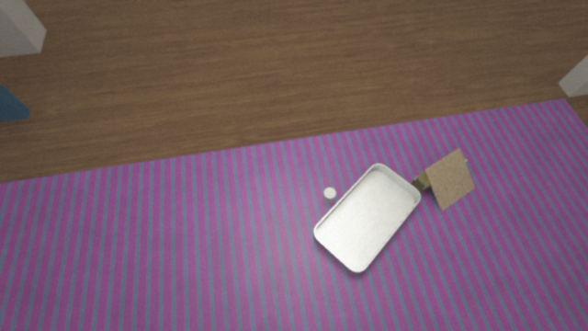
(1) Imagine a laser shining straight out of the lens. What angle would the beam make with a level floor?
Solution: 61°
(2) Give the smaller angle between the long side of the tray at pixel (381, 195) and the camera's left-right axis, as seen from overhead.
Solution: 47°
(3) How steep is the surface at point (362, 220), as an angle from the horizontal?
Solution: 0°
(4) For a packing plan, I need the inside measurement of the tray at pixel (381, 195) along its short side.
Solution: 5 inches
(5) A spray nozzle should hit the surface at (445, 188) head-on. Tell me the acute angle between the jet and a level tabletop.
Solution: 55°
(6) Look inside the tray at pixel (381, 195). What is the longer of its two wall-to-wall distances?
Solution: 9 inches
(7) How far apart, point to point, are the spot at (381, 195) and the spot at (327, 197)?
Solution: 5 inches
